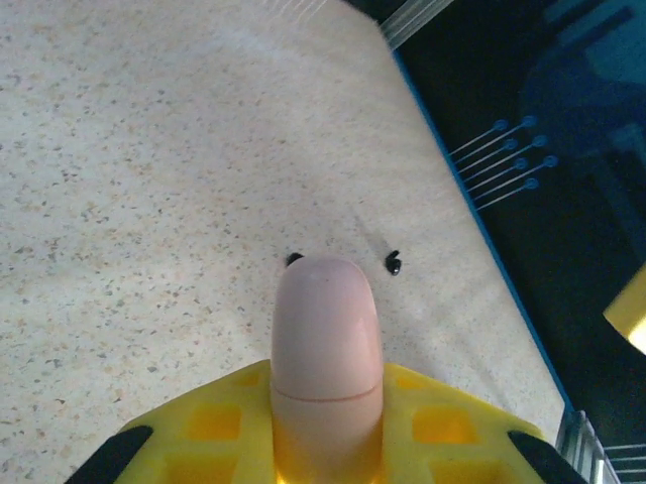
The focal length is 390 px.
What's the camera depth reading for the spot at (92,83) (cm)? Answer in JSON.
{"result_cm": 22.8}
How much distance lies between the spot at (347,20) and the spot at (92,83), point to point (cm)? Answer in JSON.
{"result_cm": 47.2}
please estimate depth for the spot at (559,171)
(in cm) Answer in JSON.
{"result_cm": 60.9}
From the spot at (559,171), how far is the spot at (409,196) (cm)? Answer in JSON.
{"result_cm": 29.4}
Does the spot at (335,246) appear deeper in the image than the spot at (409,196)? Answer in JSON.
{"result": false}
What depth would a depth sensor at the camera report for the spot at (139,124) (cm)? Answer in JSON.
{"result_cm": 24.0}
